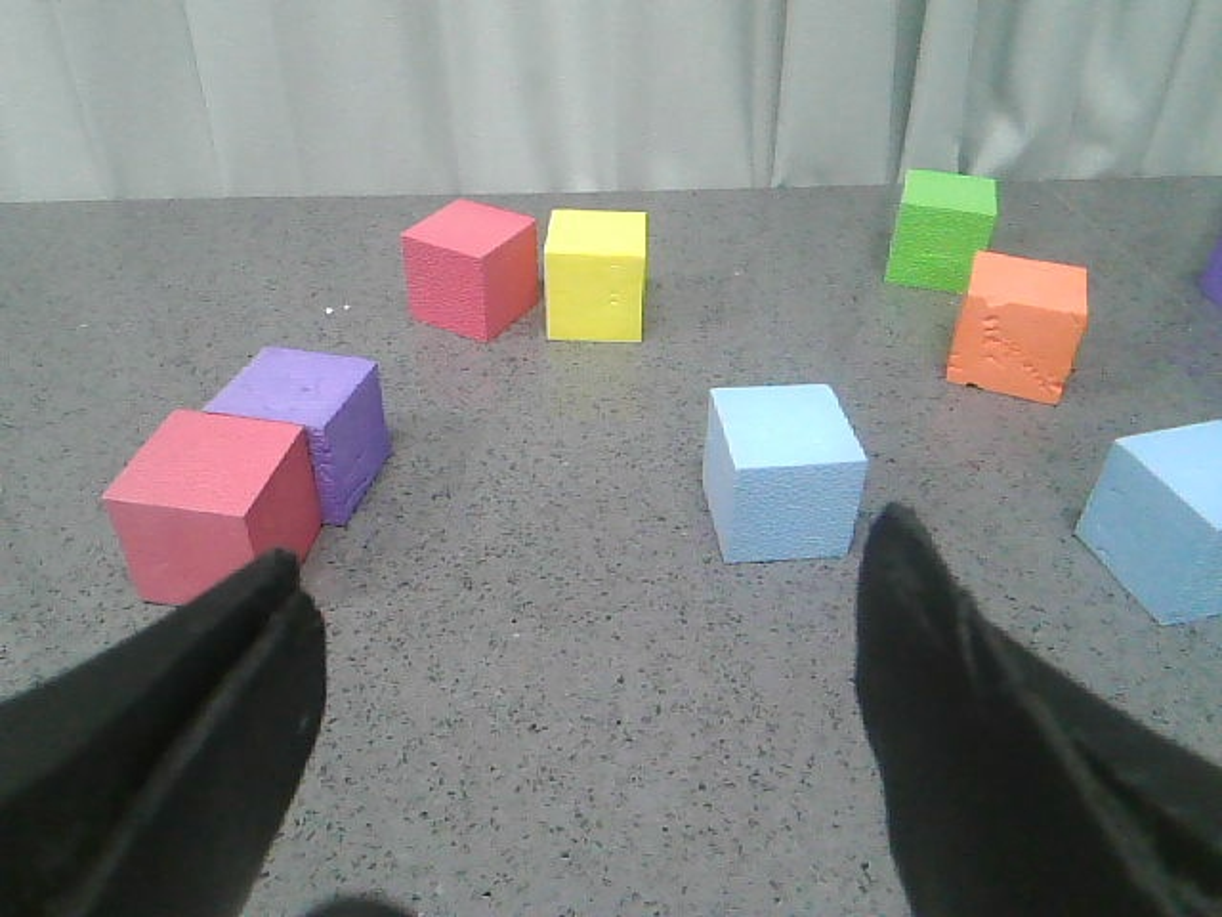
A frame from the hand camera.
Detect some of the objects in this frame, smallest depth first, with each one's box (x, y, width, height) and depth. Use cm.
1. red cube: [103, 409, 218, 195]; 37.9 cm
2. light blue cube: [703, 384, 164, 180]; 40.6 cm
3. light blue cube: [1077, 420, 145, 205]; 40.6 cm
4. purple cube: [204, 348, 187, 177]; 43.6 cm
5. orange cube: [947, 252, 141, 151]; 52.3 cm
6. yellow cube: [544, 210, 103, 132]; 55.6 cm
7. red cube: [401, 199, 137, 143]; 55.7 cm
8. green cube: [884, 170, 115, 122]; 62.4 cm

